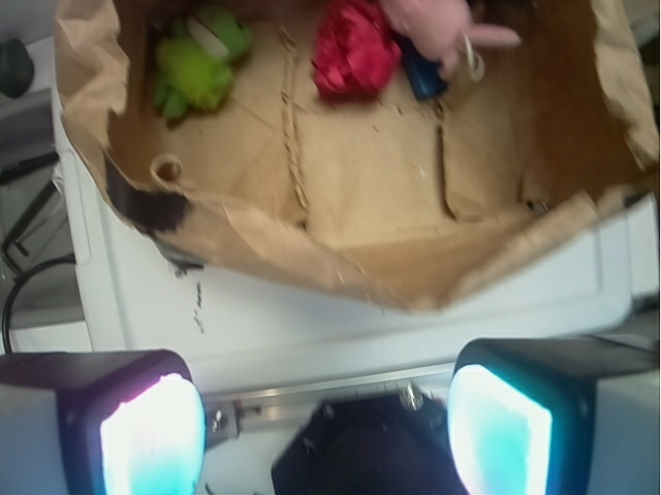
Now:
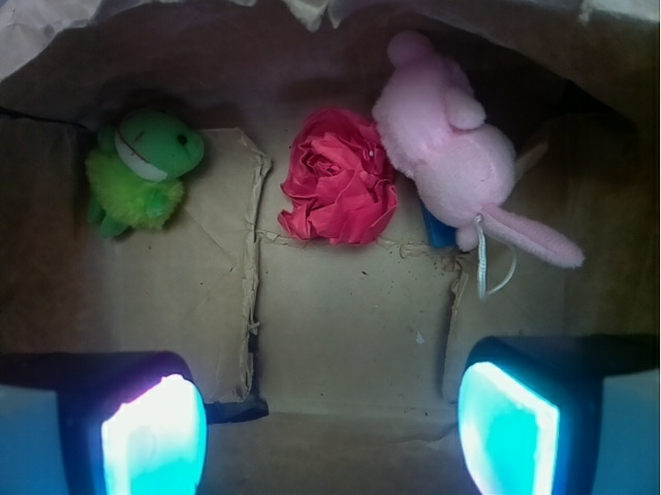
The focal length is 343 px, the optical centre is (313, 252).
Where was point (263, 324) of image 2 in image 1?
[305, 178]
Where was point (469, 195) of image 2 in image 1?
[449, 31]
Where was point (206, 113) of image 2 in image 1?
[247, 19]
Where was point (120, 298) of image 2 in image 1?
[173, 178]
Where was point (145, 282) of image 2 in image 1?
[196, 160]
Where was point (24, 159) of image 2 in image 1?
[121, 32]
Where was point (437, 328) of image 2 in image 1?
[431, 162]
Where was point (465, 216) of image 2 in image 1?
[448, 46]
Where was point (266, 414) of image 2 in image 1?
hidden
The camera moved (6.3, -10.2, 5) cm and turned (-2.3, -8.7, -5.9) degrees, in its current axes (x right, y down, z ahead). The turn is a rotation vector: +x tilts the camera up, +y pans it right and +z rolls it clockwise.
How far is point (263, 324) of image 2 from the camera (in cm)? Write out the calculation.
In image 1: (305, 178)
Lens distortion: small
With the camera's turn undone = (305, 178) rotated by (2.3, 8.7, 5.9) degrees = (366, 165)
Shift in y = 165 − 324 = -159 px
Pixels from centre = 165 − 252 = -87 px
Depth = (focal length × move down − pixels from centre × move ahead) ÷ shift = (343 × (-10.2) − (-87) × 5) ÷ (-159) = (-3498.6 − (-435)) ÷ (-159) = -3063.6 ÷ (-159) = 19.3 cm
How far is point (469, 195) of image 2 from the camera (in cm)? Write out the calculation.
In image 1: (449, 31)
Lens distortion: too large to triangulate
Depth by eye ≈ 11.4 cm
